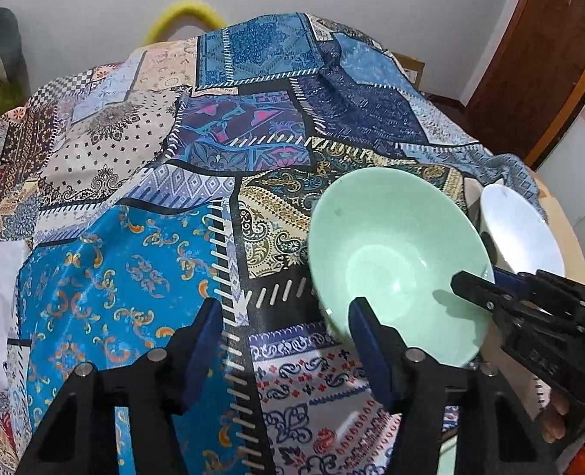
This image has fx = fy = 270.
hey which is further back, pixel (184, 18) or the patchwork cloth at pixel (134, 267) pixel (184, 18)
hey which is further back, pixel (498, 185) or the mint-green bowl at pixel (398, 267) pixel (498, 185)
hey which is further back, pixel (458, 110) or pixel (395, 356) pixel (458, 110)
